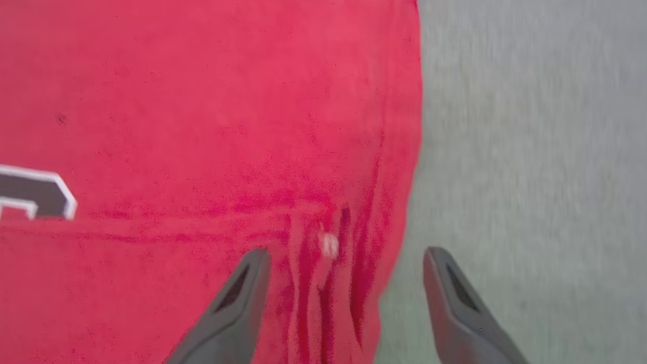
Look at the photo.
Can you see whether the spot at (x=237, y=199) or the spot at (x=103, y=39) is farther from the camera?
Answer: The spot at (x=103, y=39)
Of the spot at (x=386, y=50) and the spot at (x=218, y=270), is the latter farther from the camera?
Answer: No
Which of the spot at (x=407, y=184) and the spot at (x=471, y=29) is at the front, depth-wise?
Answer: The spot at (x=407, y=184)
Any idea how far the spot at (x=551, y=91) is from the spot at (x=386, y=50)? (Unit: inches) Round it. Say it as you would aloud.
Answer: Three inches
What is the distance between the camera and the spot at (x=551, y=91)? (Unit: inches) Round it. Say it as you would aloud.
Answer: Seven inches
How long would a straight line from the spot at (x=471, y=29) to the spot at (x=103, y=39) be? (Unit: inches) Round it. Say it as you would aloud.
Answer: Seven inches
